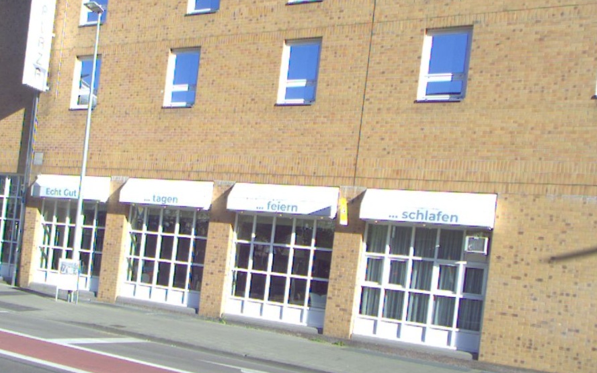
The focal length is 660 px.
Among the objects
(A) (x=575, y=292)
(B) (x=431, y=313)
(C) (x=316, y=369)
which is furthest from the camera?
(B) (x=431, y=313)

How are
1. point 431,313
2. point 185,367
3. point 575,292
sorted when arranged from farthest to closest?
point 431,313, point 575,292, point 185,367

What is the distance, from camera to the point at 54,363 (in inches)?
358

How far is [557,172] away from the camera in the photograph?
638 inches

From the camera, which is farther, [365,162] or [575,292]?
[365,162]

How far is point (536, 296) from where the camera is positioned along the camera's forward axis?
52.0ft

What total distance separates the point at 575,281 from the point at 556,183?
217 cm

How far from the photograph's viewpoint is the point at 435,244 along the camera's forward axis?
17283 mm

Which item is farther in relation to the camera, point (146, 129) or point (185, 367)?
point (146, 129)

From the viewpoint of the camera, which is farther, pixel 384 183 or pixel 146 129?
pixel 146 129

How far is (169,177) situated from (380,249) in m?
6.78

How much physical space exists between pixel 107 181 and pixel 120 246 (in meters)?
2.13

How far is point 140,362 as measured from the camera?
10483 mm

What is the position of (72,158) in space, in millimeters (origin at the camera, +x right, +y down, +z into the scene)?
(-7611, -945, 21819)

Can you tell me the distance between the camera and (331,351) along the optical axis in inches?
617

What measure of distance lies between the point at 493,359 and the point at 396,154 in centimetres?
537

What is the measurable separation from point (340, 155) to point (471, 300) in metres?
4.87

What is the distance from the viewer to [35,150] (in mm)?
22555

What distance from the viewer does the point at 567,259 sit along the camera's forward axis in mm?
15783

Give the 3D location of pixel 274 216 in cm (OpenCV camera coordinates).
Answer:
(-69, 79, 1884)

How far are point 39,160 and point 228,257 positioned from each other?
1080 centimetres

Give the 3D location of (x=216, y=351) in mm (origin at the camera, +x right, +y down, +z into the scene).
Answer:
(-1707, 3283, 13478)

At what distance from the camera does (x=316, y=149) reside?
18489mm
